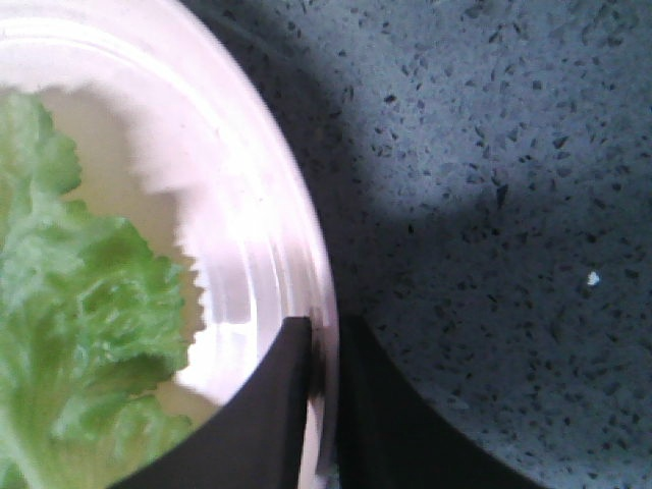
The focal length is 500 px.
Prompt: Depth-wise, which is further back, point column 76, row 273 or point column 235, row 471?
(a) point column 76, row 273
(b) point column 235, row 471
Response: (a)

